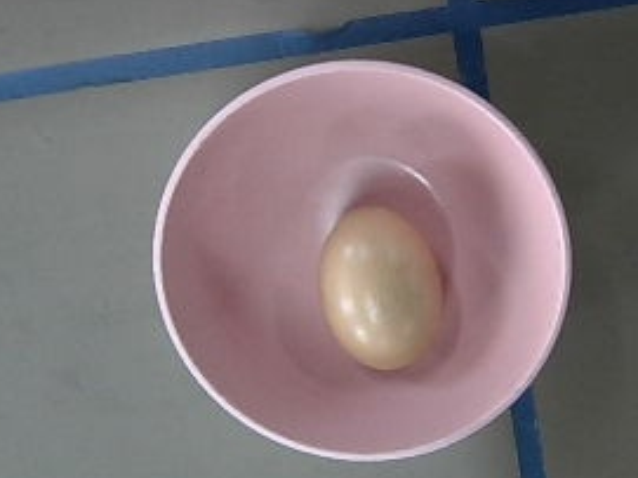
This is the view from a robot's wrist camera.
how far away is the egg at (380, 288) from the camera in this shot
About 14.7 inches.
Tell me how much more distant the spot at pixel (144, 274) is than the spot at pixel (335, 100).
About 2.5 inches.
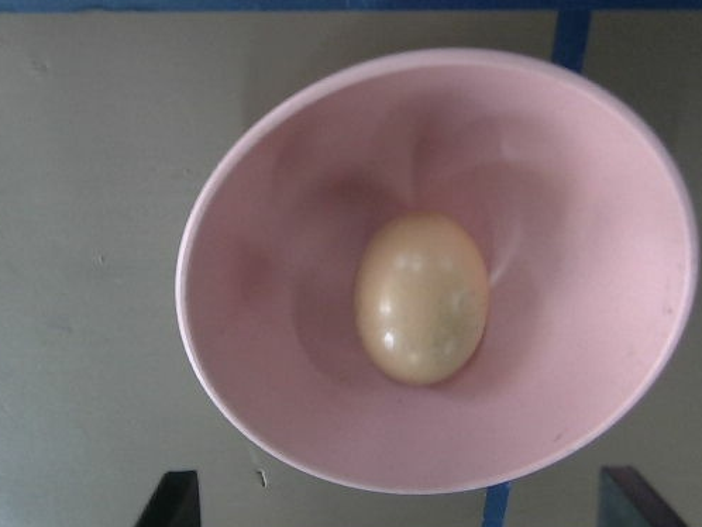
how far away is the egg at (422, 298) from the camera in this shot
About 7.6 inches.
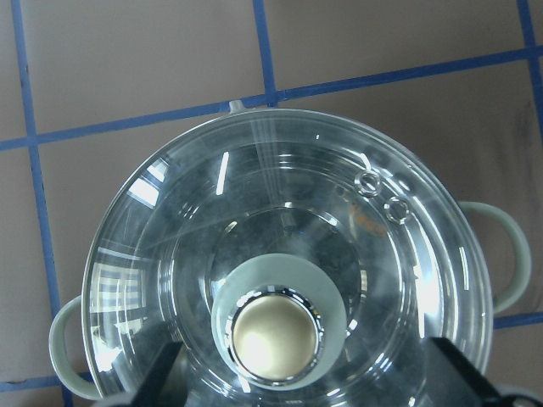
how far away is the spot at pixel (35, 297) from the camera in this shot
About 15.1 inches.
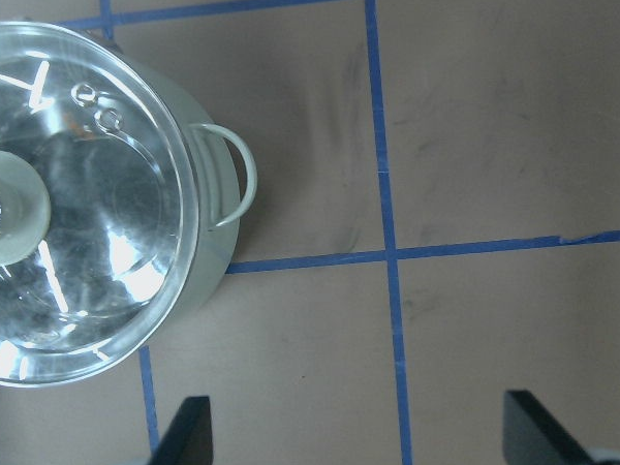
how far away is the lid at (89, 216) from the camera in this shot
About 13.8 inches.
